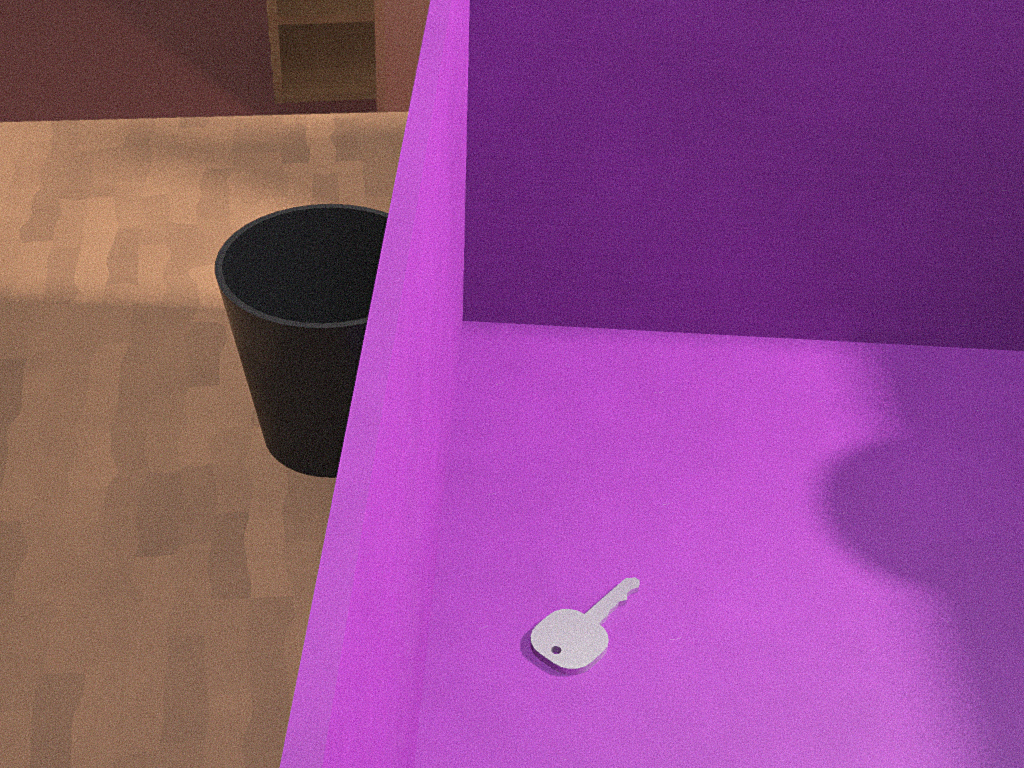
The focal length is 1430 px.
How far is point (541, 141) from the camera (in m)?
0.636
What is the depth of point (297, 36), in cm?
257.5
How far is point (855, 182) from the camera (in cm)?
64.3
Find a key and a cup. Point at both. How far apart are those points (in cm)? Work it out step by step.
Key: pixel (578, 633), depth ≈ 54.1 cm
Cup: pixel (295, 357), depth ≈ 56.1 cm
Gap across the image ≈ 15.2 cm
Depth gap = 56.1 − 54.1 = 2.0 cm
Straight-line distance = √(gap across the image² + depth gap²) = √(15.2² + 2.0²) = 15.3 cm
